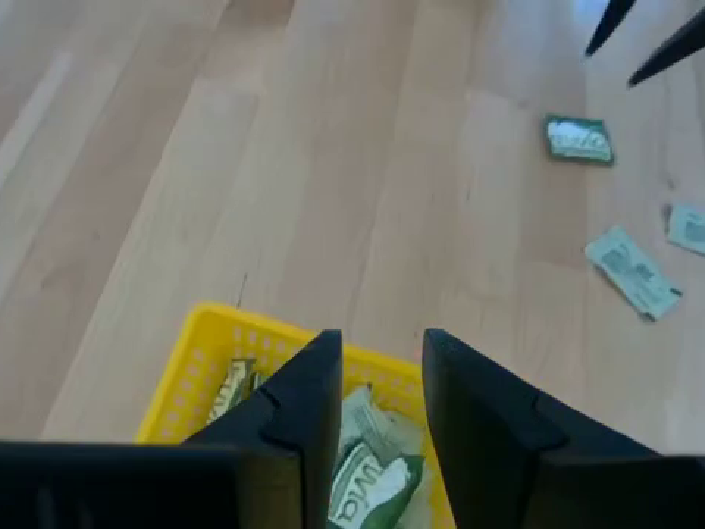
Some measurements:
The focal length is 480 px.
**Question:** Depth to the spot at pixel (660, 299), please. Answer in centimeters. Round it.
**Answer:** 31 centimeters

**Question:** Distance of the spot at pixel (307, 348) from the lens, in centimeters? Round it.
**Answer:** 9 centimeters

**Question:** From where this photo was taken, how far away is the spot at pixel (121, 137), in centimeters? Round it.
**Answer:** 29 centimeters

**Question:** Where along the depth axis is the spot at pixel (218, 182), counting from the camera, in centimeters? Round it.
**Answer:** 29 centimeters

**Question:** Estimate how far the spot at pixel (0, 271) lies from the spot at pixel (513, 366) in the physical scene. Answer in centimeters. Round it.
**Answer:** 29 centimeters

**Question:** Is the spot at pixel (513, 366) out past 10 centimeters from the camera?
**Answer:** yes

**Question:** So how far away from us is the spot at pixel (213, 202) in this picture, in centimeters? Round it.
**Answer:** 29 centimeters

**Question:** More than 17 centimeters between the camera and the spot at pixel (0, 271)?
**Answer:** yes

